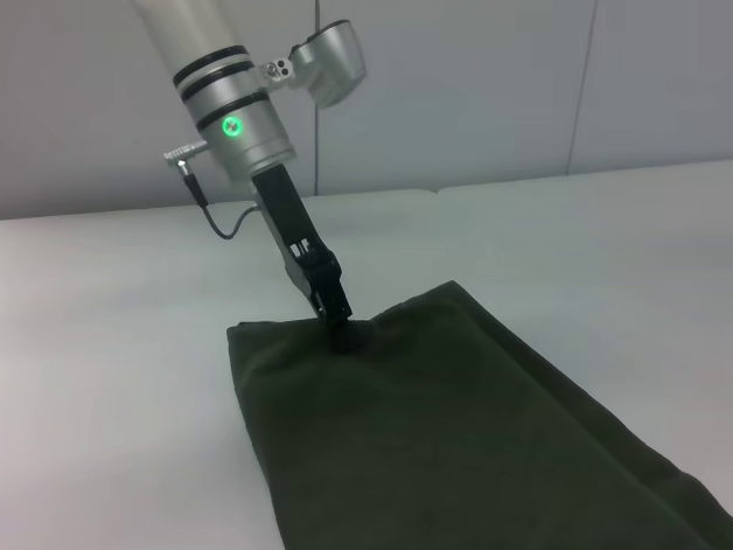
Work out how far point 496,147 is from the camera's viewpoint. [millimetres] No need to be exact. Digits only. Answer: 1000
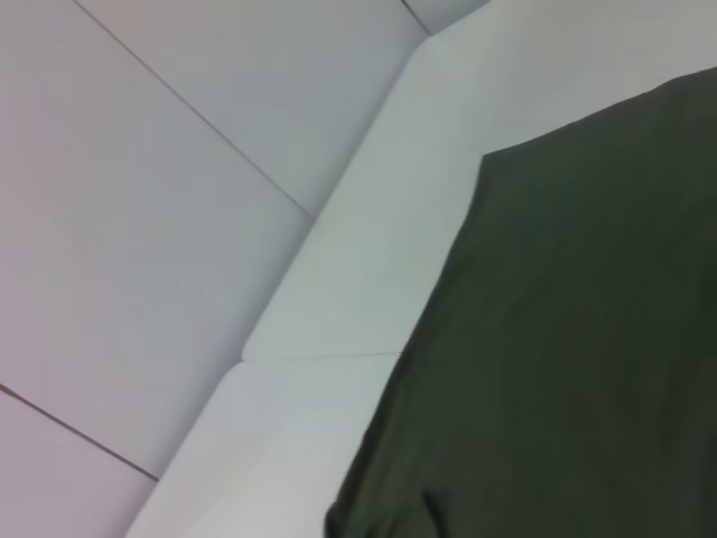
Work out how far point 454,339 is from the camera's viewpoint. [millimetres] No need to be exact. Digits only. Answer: 536
